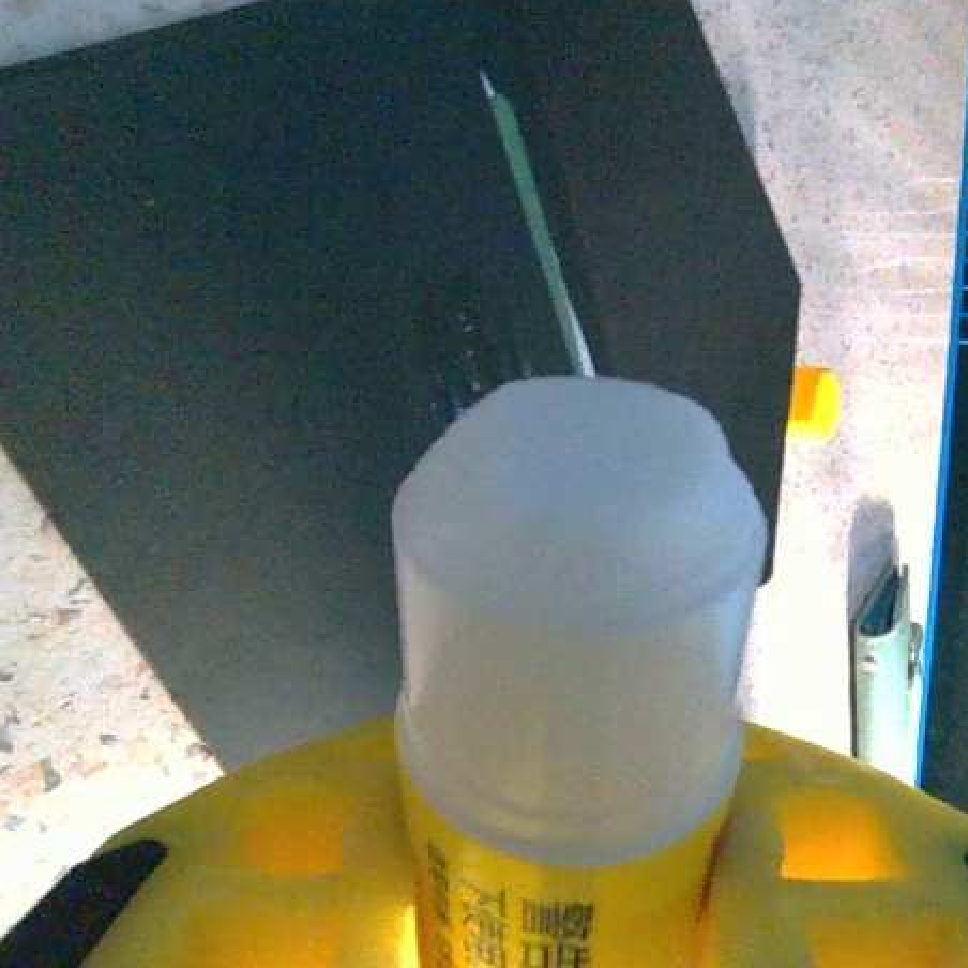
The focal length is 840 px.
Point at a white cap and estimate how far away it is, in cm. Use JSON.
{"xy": [579, 527], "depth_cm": 4.5}
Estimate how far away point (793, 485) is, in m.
0.321
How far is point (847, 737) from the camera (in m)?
0.411
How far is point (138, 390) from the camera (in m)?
0.114
